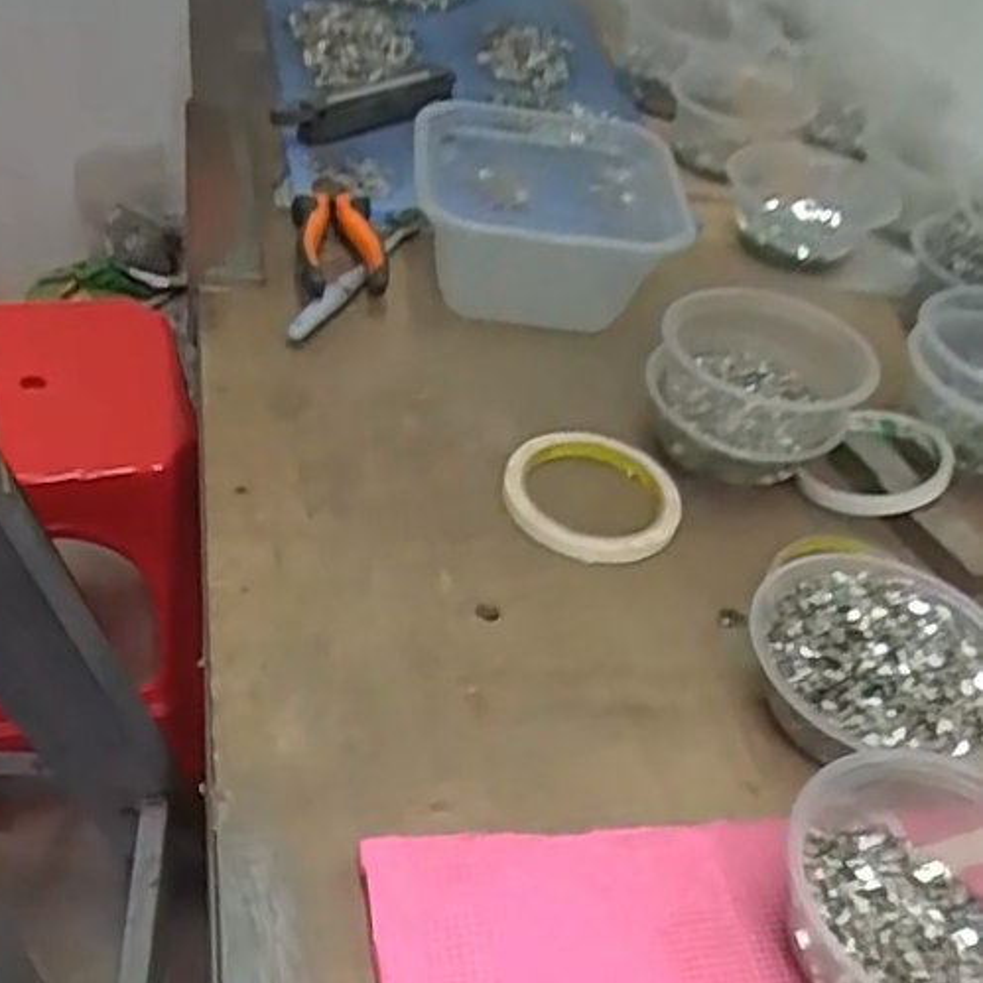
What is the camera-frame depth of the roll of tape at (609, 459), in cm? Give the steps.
Edges: (503, 497), (681, 497)
Real size across the line of sight ≈ 10.0 cm
Size in the image = 681 - 503 = 178 px
Focal length ≈ 1110 px
Depth = focal length * real size / size in the image = 1110 * 10.0 / 178 = 62.4 cm
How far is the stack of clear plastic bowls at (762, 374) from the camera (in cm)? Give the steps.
Edges: (645, 381), (879, 381)
Real size across the line of sight ≈ 13.3 cm
Size in the image = 879 - 645 = 234 px
Depth = focal length * real size / size in the image = 1110 * 13.3 / 234 = 63.1 cm
